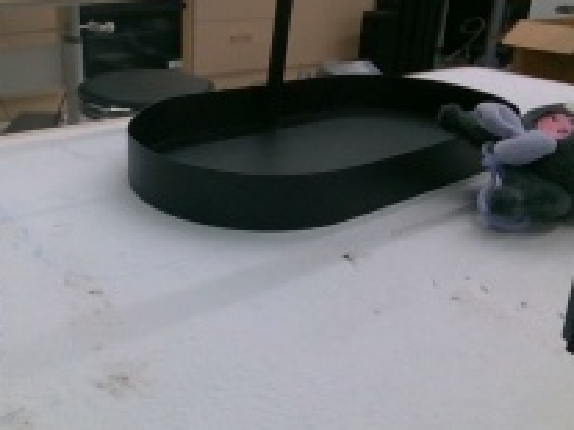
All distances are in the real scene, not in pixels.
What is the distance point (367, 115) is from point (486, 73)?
28.7 centimetres

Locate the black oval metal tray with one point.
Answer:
[284,173]

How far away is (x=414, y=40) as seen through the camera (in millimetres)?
1776

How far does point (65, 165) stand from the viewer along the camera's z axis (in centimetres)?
35.8

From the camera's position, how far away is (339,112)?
496 mm

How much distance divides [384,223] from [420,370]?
0.378ft

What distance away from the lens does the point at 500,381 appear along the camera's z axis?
211mm

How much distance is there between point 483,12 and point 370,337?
367.9 cm

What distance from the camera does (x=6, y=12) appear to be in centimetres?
200.1

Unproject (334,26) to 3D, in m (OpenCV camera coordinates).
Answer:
(0.264, -1.092, 3.480)

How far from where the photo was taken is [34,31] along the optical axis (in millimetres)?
2063

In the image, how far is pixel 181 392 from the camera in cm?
18.9

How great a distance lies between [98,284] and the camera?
241 millimetres

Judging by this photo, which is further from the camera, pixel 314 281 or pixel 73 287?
pixel 314 281

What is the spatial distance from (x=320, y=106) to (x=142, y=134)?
0.173 meters

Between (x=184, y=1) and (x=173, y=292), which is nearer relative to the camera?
(x=173, y=292)

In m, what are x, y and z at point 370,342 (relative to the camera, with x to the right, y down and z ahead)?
(0.029, 0.046, 0.223)

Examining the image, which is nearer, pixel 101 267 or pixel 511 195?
pixel 101 267
